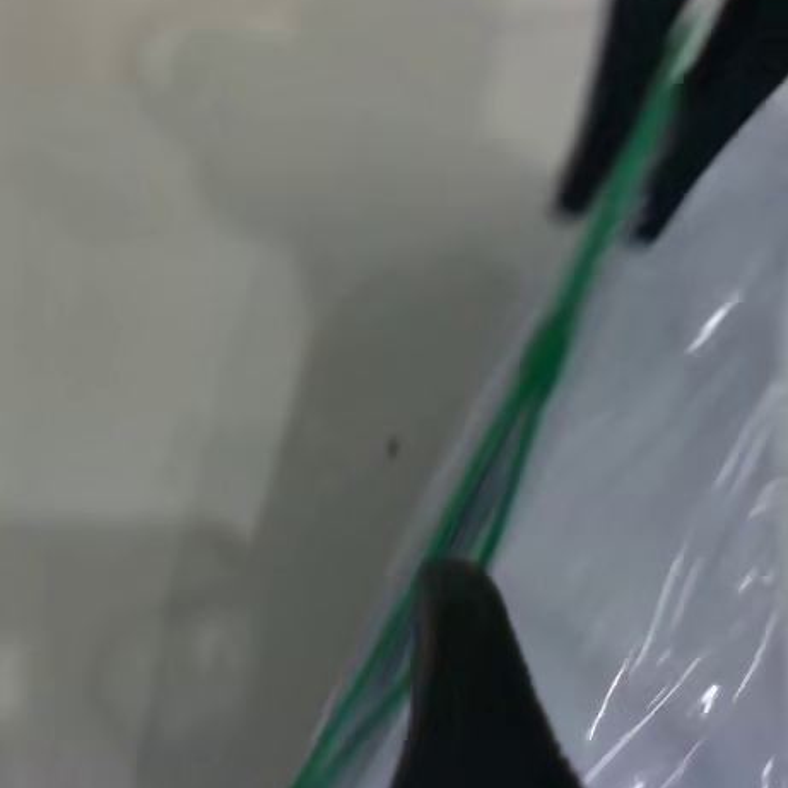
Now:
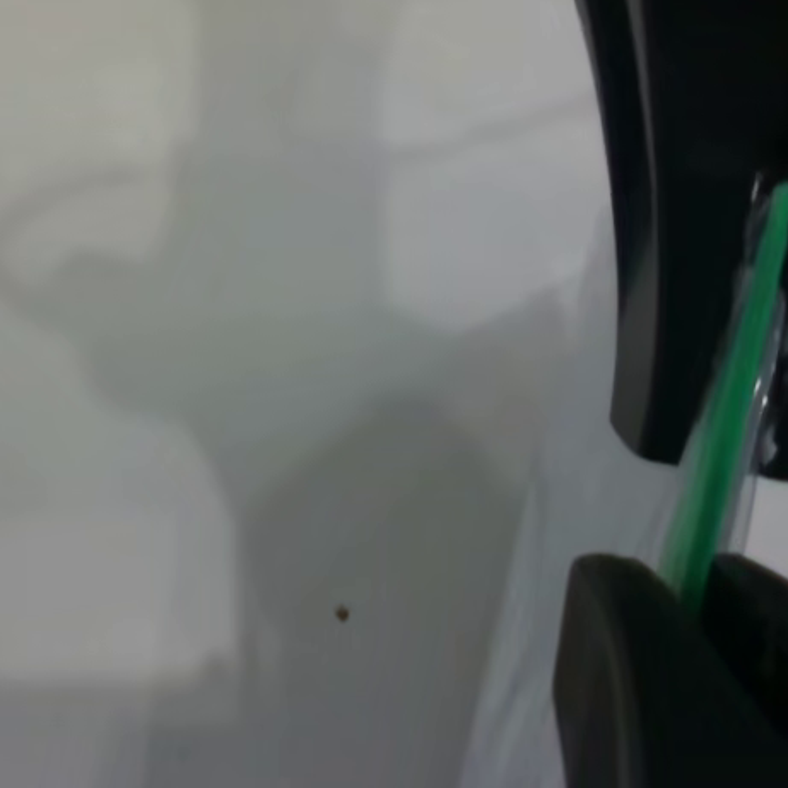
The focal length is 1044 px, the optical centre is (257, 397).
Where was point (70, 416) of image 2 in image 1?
[165, 261]
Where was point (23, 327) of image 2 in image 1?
[131, 174]
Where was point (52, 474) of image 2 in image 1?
[143, 310]
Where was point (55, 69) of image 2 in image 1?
out of view
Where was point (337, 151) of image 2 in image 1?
[441, 41]
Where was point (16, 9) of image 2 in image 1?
out of view
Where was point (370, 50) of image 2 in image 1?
out of view
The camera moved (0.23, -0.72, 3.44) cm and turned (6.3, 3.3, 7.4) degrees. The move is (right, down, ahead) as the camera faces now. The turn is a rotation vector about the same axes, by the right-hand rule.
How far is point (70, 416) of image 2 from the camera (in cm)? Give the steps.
Same point in image 1: (165, 261)
Lens distortion: small
With the camera's turn undone = (165, 261) rotated by (-6.3, -3.3, -7.4) degrees = (96, 393)
Parallax in x = 96 − 70 = 26 px
Pixels from centre = 96 − 257 = -161 px
Depth = (focal length × move right − pixels from centre × move ahead) / parallax = (1044 × 0.23 − (-161) × 3.44) / 26 = (240.12 − (-553.84)) / 26 = 793.96 / 26 = 30.5 cm
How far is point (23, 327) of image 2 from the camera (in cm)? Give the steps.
Same point in image 1: (131, 174)
Lens distortion: small
With the camera's turn undone = (131, 174) rotated by (-6.3, -3.3, -7.4) degrees = (52, 312)
Parallax in x = 52 − 23 = 29 px
Pixels from centre = 52 − 257 = -205 px
Depth = (focal length × move right − pixels from centre × move ahead) / parallax = (1044 × 0.23 − (-205) × 3.44) / 29 = (240.12 − (-705.2)) / 29 = 945.32 / 29 = 32.6 cm
